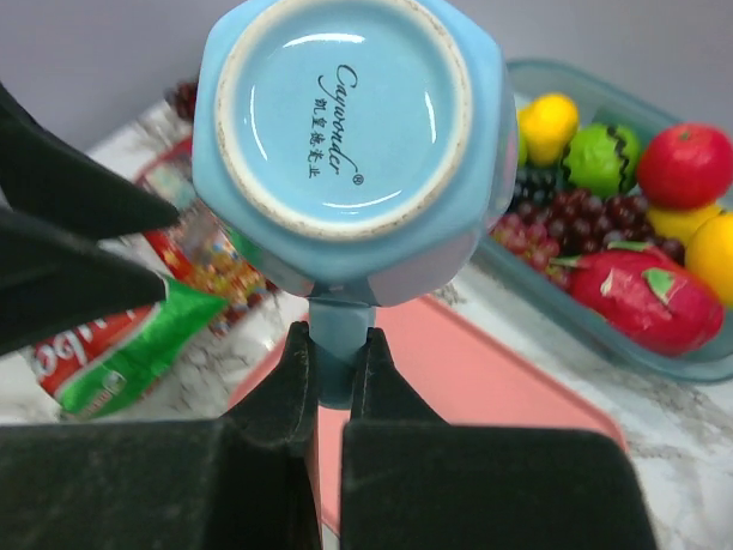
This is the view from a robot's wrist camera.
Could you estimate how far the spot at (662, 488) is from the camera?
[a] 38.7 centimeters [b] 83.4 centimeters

a

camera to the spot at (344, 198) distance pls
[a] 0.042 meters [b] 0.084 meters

b

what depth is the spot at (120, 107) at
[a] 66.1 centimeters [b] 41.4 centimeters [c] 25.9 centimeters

a

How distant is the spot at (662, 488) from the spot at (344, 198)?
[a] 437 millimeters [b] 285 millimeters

a

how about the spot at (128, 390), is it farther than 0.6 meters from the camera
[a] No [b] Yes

a

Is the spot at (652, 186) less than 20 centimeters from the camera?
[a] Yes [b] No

b

